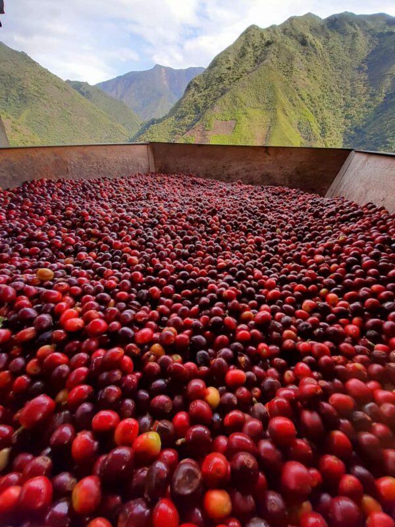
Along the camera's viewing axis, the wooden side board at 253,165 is 161 centimeters out.
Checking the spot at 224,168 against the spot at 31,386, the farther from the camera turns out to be the spot at 224,168.
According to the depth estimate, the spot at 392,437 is 106 centimeters from the camera.
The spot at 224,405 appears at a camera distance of 108 centimeters.
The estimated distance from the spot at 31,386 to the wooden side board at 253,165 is 137 centimeters.
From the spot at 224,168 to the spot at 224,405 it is 113 centimeters.
